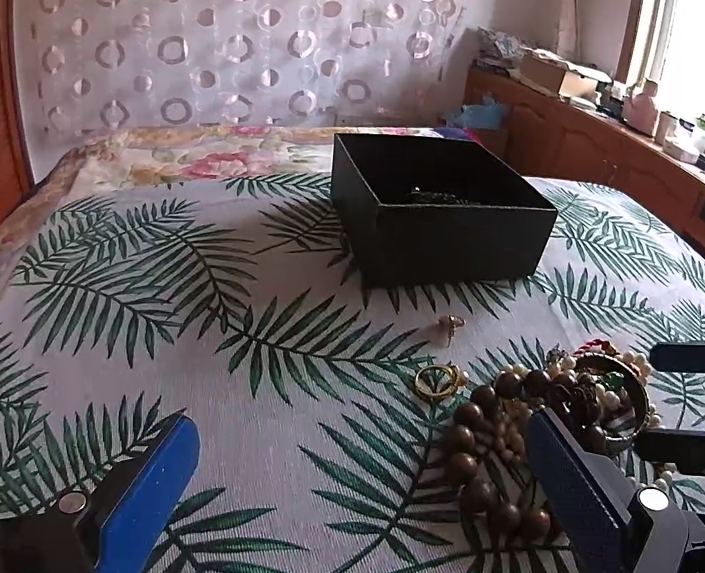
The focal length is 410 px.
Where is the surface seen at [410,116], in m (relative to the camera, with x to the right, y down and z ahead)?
(0.319, -0.950, 2.118)

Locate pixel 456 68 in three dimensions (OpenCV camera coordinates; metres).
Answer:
(0.582, -1.242, 2.017)

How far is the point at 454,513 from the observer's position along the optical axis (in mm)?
142

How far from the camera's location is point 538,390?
171mm

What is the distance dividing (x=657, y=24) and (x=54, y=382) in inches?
94.19

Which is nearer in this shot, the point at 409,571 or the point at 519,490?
the point at 409,571

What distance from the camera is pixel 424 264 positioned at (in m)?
0.244

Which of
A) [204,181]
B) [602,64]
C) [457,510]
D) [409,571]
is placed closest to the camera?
[409,571]

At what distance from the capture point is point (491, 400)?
175 millimetres

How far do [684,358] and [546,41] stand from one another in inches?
90.04

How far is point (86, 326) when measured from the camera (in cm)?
20.0

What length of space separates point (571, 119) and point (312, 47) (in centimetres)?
127.4

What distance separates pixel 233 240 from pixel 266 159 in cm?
95.7

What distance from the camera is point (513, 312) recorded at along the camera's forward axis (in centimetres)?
24.4

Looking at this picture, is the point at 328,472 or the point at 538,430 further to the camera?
the point at 328,472

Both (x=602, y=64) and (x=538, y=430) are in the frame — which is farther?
(x=602, y=64)

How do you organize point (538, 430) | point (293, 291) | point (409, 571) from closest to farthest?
point (538, 430), point (409, 571), point (293, 291)

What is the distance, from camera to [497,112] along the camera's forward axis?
1.792 metres

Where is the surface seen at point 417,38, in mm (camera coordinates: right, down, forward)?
(336, -1316, 1847)

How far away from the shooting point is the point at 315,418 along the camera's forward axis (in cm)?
17.5

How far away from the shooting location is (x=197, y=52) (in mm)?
1632

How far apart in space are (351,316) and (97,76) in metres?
2.092

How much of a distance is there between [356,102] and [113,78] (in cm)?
128.4
